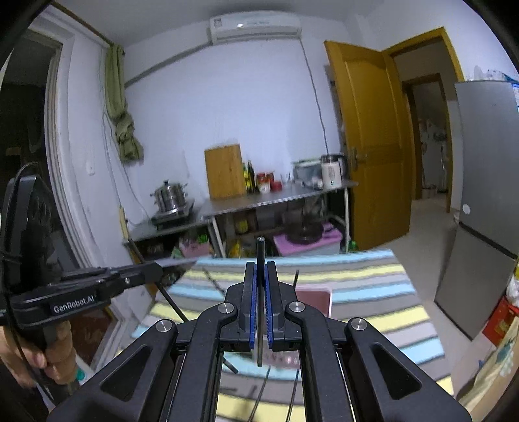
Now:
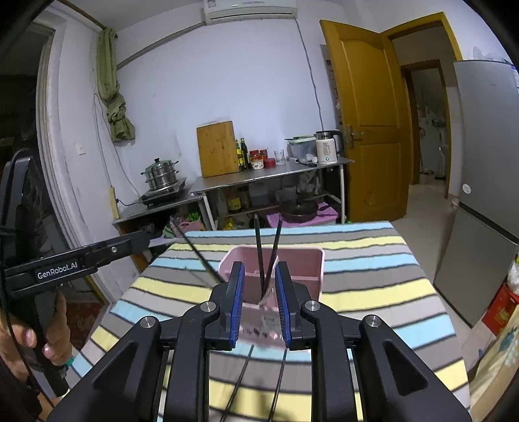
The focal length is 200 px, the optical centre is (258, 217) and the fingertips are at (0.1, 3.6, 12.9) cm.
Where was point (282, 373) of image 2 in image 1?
[295, 391]
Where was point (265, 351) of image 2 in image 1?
[281, 372]
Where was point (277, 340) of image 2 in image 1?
[291, 363]
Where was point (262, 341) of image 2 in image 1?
[278, 364]
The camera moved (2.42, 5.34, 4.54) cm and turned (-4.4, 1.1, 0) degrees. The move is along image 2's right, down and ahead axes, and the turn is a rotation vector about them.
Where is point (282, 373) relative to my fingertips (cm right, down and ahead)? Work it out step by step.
Same point in image 1: (295, 391)
Lens distortion: too large to triangulate
Estimated depth ≈ 22.8 cm
Right of the camera ≈ 3.6 cm
Down from the camera ≈ 23.0 cm
Offset = (right, down, depth) − fingertips = (3.6, 23.0, 22.8) − (0.1, 3.6, 12.9) = (3.5, 19.4, 9.9) cm
If I closed now, would that point be between the fingertips? no
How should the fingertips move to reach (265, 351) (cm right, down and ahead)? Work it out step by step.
Same point in image 1: (281, 372)
Lens distortion: too large to triangulate
Estimated depth ≈ 27.1 cm
Right of the camera ≈ 1.2 cm
Down from the camera ≈ 21.6 cm
Offset = (right, down, depth) − fingertips = (1.2, 21.6, 27.1) − (0.1, 3.6, 12.9) = (1.1, 18.0, 14.2) cm
If I closed now, would that point be between the fingertips? no
